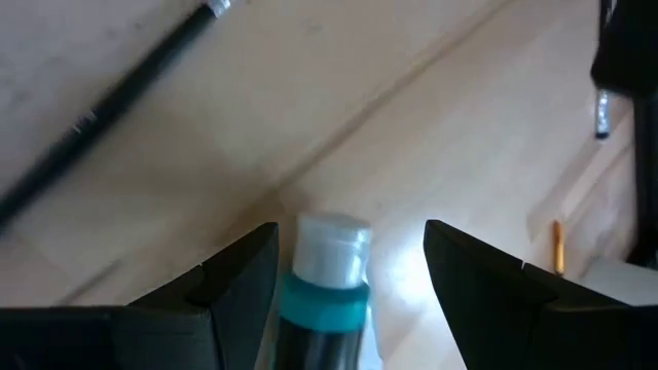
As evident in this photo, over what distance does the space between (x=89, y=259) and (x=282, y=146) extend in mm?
69

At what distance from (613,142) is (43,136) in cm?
42.0

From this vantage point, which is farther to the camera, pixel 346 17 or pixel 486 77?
pixel 486 77

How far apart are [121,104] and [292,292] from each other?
76 millimetres

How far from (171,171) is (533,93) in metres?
0.23

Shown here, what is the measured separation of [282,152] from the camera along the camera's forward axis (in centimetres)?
12.5

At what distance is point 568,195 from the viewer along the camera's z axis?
27.8 cm

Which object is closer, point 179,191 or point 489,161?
point 179,191

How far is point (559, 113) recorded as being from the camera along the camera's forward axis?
0.810 ft

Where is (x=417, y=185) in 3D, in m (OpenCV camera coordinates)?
(0.046, 0.001, 0.171)

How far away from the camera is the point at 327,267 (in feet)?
0.36

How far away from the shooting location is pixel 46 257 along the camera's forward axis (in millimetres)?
90

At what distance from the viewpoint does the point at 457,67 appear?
17.4 cm

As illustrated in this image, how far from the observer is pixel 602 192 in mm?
323

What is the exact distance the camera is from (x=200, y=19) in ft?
0.33

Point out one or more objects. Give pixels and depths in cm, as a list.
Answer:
- pale cap (331, 242): 10.7 cm

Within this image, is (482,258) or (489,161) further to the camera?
(489,161)

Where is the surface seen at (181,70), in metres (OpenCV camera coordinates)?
(-0.045, -0.034, 0.102)
